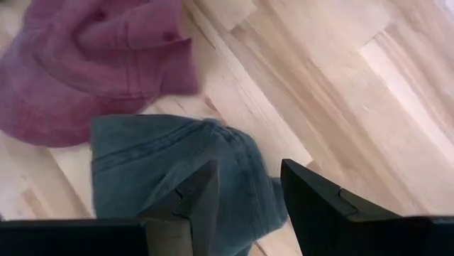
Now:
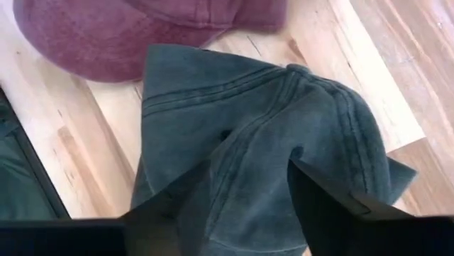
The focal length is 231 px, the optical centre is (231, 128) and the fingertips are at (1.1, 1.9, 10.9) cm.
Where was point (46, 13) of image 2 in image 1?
[8, 102]
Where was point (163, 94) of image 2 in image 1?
[107, 154]
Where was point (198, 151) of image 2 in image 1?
[139, 195]
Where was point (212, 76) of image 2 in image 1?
[148, 134]
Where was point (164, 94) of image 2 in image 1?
[109, 154]
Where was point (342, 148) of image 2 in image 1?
[241, 180]
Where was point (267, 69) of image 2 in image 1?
[188, 124]
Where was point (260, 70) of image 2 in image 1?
[184, 125]
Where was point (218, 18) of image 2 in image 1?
[148, 89]
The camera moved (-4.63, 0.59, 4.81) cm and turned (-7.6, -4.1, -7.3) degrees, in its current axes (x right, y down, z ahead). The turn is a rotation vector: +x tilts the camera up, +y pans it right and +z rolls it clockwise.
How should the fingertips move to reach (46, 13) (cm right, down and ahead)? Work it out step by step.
Match in image 1: (8, 102)
Lens distortion: small
Without the rotation = (8, 102) rotated by (7.6, 4.1, 7.3) degrees = (38, 47)
Disparity in y = 47 − 13 = 34 px
Pixels from centre = 47 − 128 = -81 px
Depth = (focal length × move down − pixels from centre × move ahead) ÷ disparity = (231 × 0.59 − (-81) × 4.81) ÷ 34 = (136.29 − (-389.61)) ÷ 34 = 525.9 ÷ 34 = 15.5 cm
Right of the camera ≈ -12.6 cm
Down from the camera ≈ -7.8 cm
From the fingertips = (right, down, depth) − fingertips = (-12.6, -7.8, 15.5) − (1.1, 1.9, 10.9) = (-13.7, -9.7, 4.6) cm
Between the fingers? no
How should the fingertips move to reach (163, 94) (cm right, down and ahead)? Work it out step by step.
Match in image 1: (107, 154)
Lens distortion: small
Without the rotation = (107, 154) rotated by (7.6, 4.1, 7.3) degrees = (127, 109)
Disparity in x = 127 − 163 = -36 px
Pixels from centre = 127 − 231 = -104 px
Depth = (focal length × move right − pixels from centre × move ahead) ÷ disparity = (231 × (-4.63) − (-104) × 4.81) ÷ (-36) = (-1069.53 − (-500.24)) ÷ (-36) = -569.29 ÷ (-36) = 15.8 cm
Right of the camera = (x − centre x) × depth ÷ focal length = (163 − 231) × 15.8 ÷ 231 = -4.7 cm
Down from the camera = (y − centre y) × depth ÷ focal length = (94 − 128) × 15.8 ÷ 231 = -2.3 cm
From the fingertips = (right, down, depth) − fingertips = (-4.7, -2.3, 15.8) − (1.1, 1.9, 10.9) = (-5.8, -4.2, 4.9) cm
Between the fingers? no
